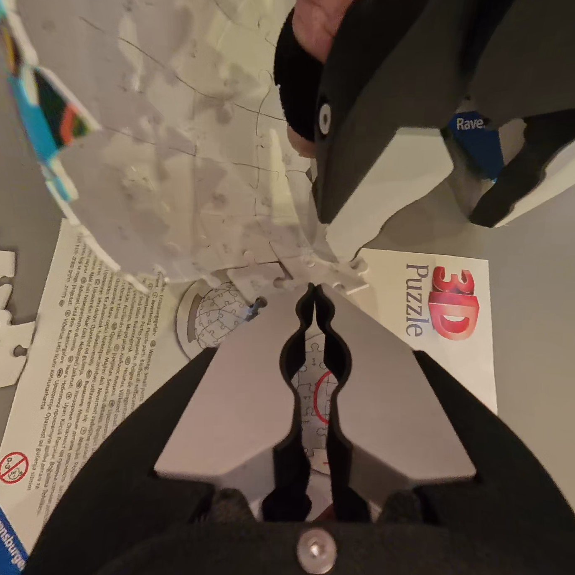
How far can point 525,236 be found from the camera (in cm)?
16.8

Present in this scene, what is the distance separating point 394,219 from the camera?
173mm

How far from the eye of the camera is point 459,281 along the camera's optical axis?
0.160 m

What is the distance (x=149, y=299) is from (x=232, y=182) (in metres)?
0.065

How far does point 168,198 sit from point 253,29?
68mm

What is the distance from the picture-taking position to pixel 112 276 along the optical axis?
6.51 inches

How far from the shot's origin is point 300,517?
0.419 ft

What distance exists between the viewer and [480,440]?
6.4 centimetres

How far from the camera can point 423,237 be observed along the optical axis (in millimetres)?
169

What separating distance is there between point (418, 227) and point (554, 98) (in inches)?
4.16

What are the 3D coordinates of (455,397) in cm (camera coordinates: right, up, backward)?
(4.1, -2.7, -7.5)

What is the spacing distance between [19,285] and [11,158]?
68mm

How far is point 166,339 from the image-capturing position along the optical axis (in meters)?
0.155

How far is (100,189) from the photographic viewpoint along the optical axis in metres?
0.097

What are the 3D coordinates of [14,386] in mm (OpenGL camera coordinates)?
(-114, -43, -150)

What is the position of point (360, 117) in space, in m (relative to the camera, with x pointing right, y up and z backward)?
(0.015, 0.032, -0.067)
